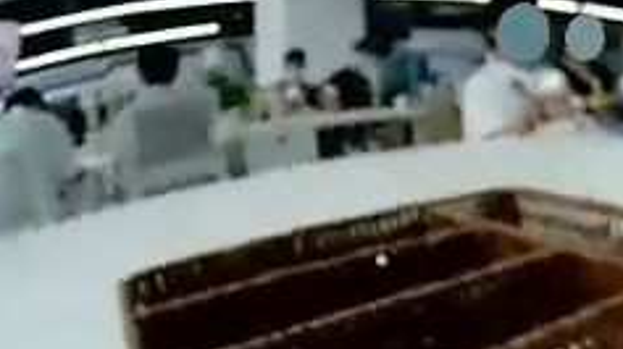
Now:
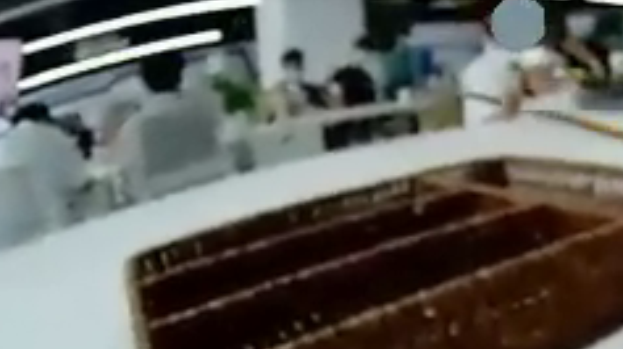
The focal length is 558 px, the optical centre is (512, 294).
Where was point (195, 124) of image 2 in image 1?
[190, 119]
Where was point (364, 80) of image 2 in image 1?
[361, 83]
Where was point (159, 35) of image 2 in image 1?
[157, 25]
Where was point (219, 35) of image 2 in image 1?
[217, 28]
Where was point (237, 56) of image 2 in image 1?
[234, 51]
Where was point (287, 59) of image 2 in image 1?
[289, 58]
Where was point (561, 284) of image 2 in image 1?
out of view
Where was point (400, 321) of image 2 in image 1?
out of view
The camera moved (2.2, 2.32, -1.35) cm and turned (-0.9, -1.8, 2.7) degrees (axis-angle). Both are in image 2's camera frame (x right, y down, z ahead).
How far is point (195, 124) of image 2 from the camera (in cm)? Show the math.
Match in image 1: (190, 119)
Lens distortion: too large to triangulate
Depth by eye ≈ 201.6 cm
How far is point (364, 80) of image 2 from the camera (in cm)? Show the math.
Match in image 1: (361, 83)
Lens distortion: too large to triangulate
Depth by eye ≈ 341.9 cm
